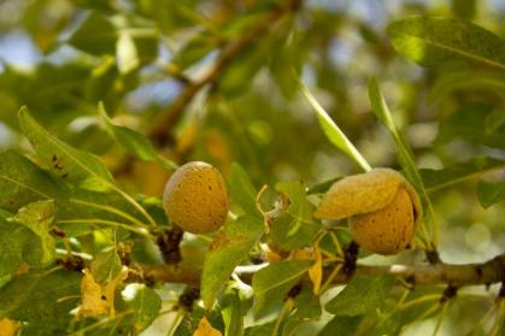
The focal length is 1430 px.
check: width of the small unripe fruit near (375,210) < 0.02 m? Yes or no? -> no
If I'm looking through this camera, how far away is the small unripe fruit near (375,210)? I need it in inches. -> Looks like 21.3 in.
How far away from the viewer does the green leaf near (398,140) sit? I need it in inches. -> Estimated at 22.8 in.
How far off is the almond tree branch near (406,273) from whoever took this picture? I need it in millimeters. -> I'd estimate 595 mm.
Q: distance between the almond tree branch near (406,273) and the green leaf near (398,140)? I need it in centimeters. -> They're about 5.7 cm apart.
